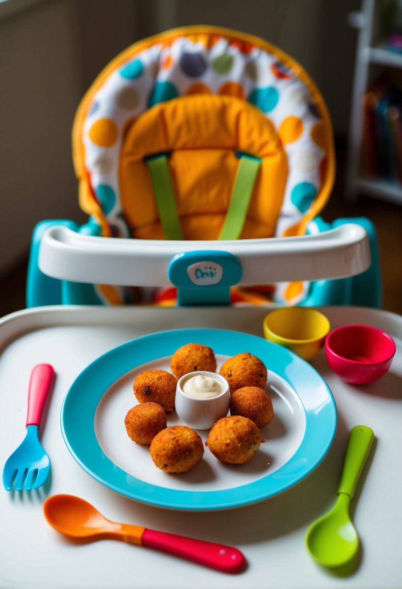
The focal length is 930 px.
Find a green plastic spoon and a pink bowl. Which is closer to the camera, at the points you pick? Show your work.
Green plastic spoon: pixel (337, 520), depth ≈ 73.1 cm
Pink bowl: pixel (359, 352), depth ≈ 90.0 cm
Depths: 73.1 < 90.0
Answer: green plastic spoon
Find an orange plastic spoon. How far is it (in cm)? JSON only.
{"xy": [103, 528], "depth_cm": 72.6}
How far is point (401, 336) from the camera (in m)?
0.93
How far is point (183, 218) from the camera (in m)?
1.14
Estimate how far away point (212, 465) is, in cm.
77.3
